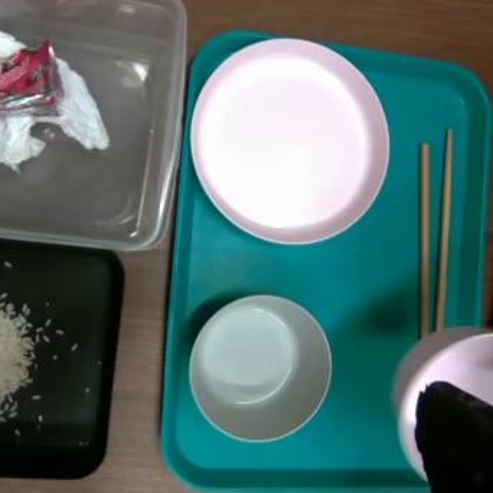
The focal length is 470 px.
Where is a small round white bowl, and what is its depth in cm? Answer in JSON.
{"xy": [260, 369], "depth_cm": 43.1}
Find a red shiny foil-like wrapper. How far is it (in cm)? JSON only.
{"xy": [16, 88], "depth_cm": 36.3}
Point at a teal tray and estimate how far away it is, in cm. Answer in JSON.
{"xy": [346, 276], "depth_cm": 44.9}
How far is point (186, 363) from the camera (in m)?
0.42
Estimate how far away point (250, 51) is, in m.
0.42
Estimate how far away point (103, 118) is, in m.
0.41
